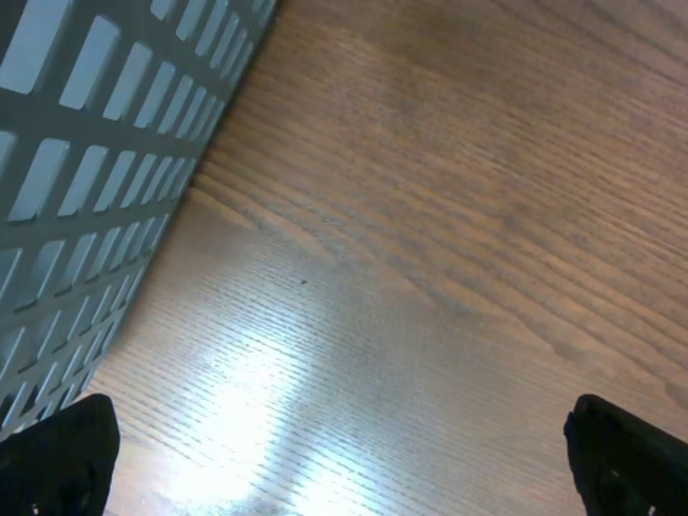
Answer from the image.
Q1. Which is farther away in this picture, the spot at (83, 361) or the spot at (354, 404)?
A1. the spot at (354, 404)

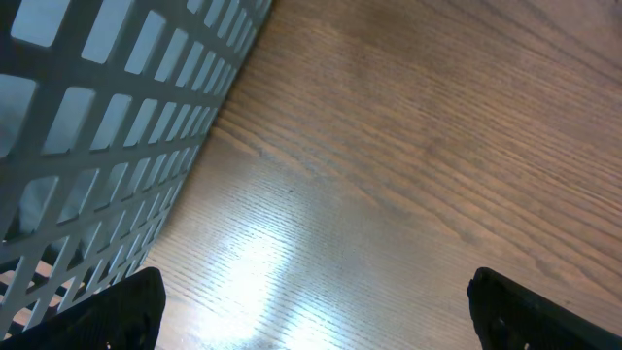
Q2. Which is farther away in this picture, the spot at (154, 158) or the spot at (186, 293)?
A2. the spot at (186, 293)

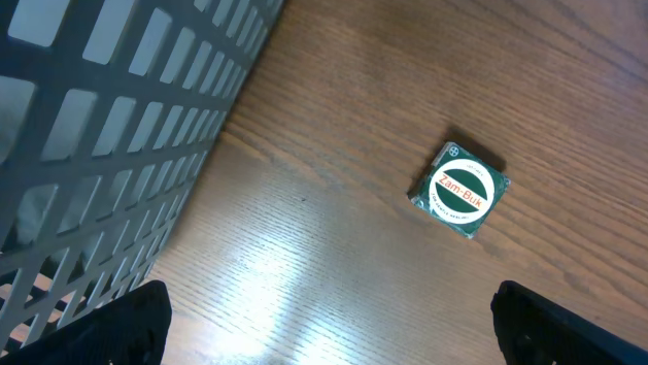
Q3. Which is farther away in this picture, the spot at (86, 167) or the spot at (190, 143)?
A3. the spot at (190, 143)

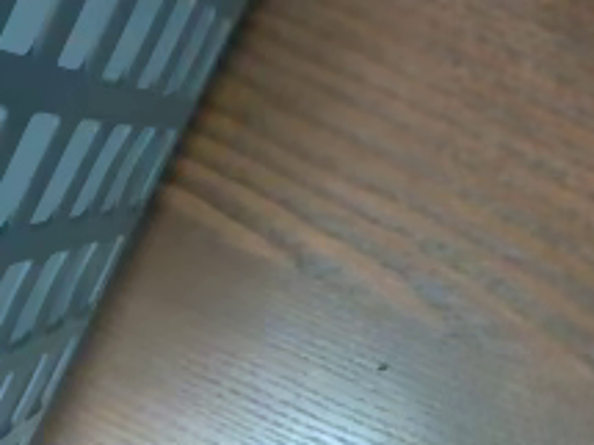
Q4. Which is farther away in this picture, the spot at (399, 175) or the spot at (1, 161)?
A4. the spot at (399, 175)

